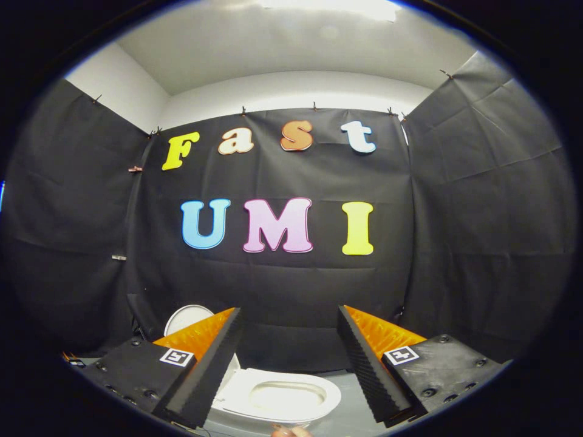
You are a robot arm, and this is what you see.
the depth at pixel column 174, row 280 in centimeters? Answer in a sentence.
Looking through the camera, pixel column 174, row 280 is about 98.9 centimeters away.
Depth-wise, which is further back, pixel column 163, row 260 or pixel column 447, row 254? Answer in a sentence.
Of the two, pixel column 163, row 260 and pixel column 447, row 254, the farther is pixel column 163, row 260.
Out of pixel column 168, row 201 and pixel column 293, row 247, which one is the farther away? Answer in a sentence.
Depth comparison of pixel column 168, row 201 and pixel column 293, row 247: the farther is pixel column 168, row 201.
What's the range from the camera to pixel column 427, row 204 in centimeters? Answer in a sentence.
Pixel column 427, row 204 appears at a camera distance of 91.3 centimeters.
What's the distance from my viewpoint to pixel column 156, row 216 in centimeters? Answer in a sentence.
From the look of it, pixel column 156, row 216 is 109.8 centimeters from the camera.
